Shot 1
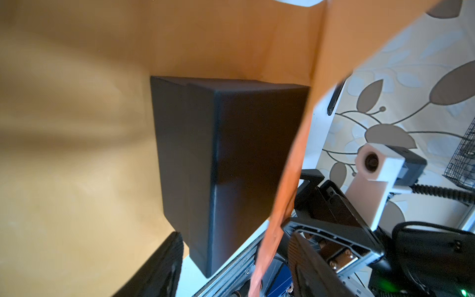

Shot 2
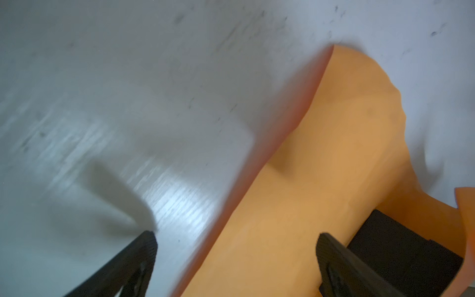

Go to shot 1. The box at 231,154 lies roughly 2 in from the fingertips.
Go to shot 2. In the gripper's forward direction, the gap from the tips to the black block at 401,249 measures 2 in.
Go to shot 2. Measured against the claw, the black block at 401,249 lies right.
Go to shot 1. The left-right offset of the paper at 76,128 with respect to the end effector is 4 in left.
